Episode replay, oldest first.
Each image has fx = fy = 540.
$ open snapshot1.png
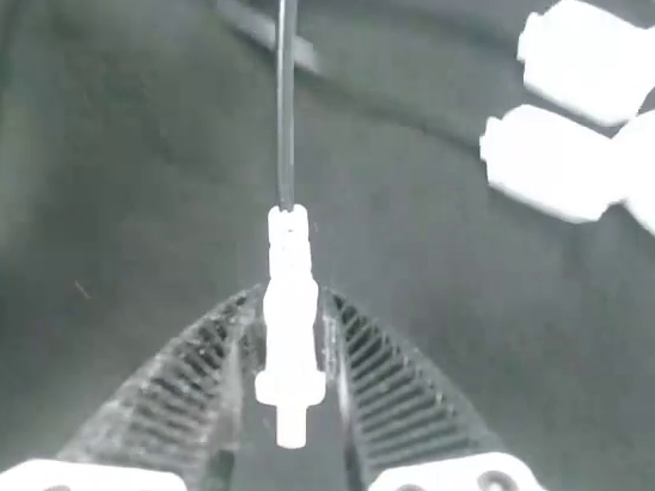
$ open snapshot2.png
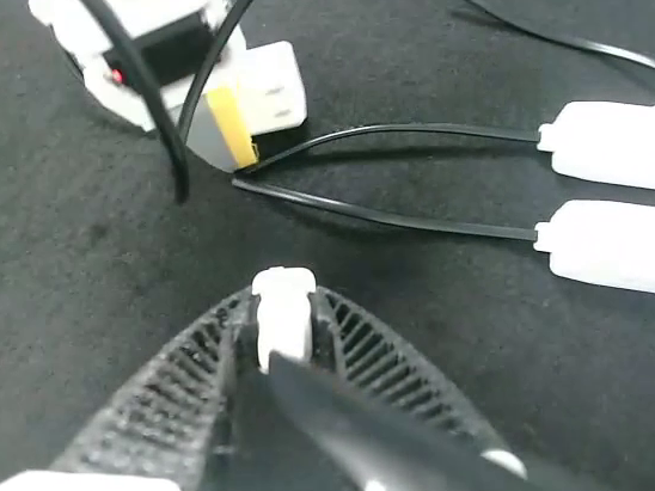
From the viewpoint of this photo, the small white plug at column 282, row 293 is 13.2 centimetres away.
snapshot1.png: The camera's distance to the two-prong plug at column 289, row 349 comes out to 12.4 centimetres.
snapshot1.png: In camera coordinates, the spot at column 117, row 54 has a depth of 21.8 centimetres.
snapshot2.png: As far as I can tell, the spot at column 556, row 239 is 21.1 centimetres from the camera.
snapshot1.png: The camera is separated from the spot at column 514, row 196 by 24.3 centimetres.
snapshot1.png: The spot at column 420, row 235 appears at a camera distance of 23.7 centimetres.
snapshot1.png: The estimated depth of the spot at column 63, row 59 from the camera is 21.5 centimetres.
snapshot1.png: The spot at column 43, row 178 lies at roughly 21.4 centimetres from the camera.
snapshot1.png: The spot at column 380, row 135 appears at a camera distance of 23.4 centimetres.
